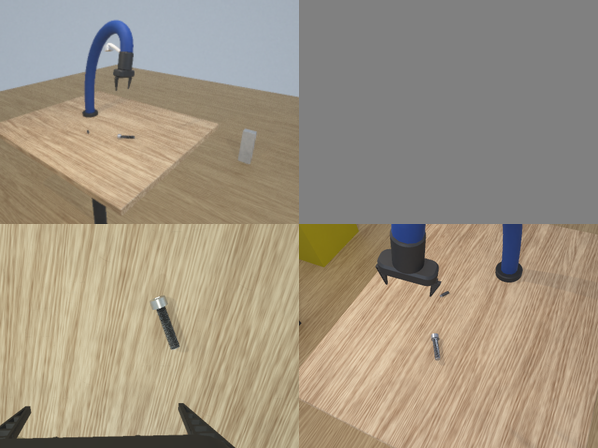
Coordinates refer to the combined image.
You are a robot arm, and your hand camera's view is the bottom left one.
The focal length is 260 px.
Operator: What's the depth to the bolt at (165,320)? Tell me briefly.
Robot: 392 mm or so.
Operator: What distance is point (40,359) from the camera at? Tell me briefly.
Robot: Looks like 444 mm.
Operator: Tell me the distance from the camera to point (242,367). Answer in a sentence.
Robot: Point (242,367) sits about 418 mm away.
Operator: Of point (187,228) and point (101,384), which has the smaller depth? Answer in a sentence.
Robot: The nearer one is point (187,228).
Operator: How distant is point (16,246) from the bolt at (165,320)? Tell me briefly.
Robot: Around 265 mm.
Operator: What is the distance between the camera and point (83,433)? Tell me briefly.
Robot: About 472 mm from the camera.
Operator: Work out how far point (187,228) is from point (242,367). Tell me briefly.
Robot: About 223 mm.
